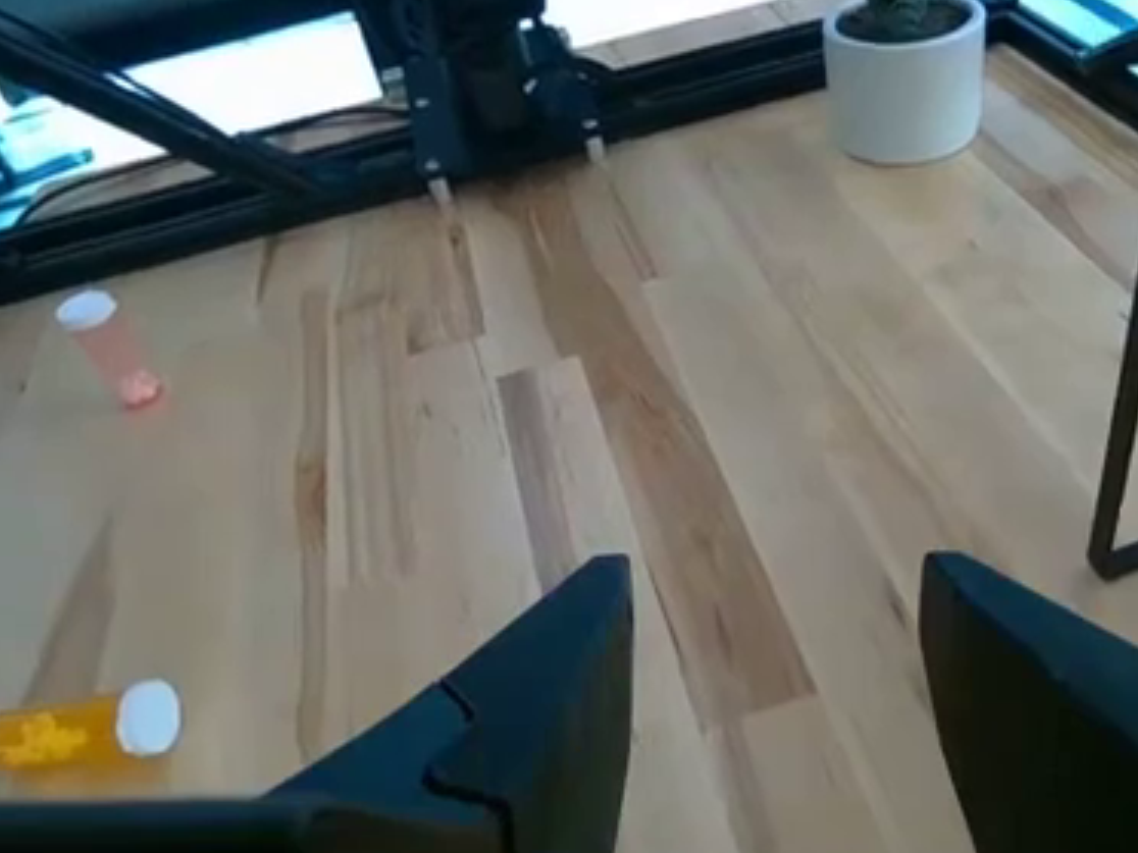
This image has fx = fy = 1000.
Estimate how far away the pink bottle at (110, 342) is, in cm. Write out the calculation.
True span ≈ 6.5 cm
Edges: (73, 294), (154, 398)
Span in pixels = sqrt((154 - 73)^2 + (398 - 294)^2) = 132 px
Distance from the camera = focal length * true span / span in pixels = 1000 * 6.5 / 132 = 49.2 cm
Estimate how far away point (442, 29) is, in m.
0.615
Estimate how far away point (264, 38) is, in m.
0.941
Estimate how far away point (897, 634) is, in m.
0.364
